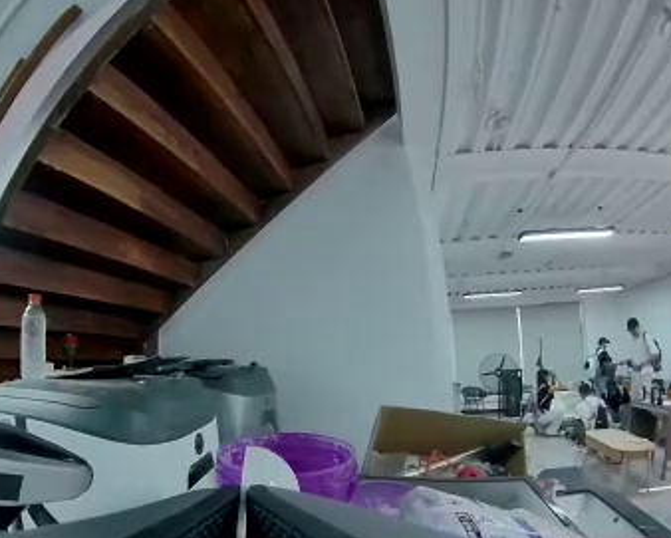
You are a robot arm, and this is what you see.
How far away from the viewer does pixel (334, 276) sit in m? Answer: 1.7
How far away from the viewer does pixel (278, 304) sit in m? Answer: 1.7
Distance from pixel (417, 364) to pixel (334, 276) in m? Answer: 0.6
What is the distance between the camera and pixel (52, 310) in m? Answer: 1.1
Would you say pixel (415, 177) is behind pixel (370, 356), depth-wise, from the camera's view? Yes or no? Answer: yes
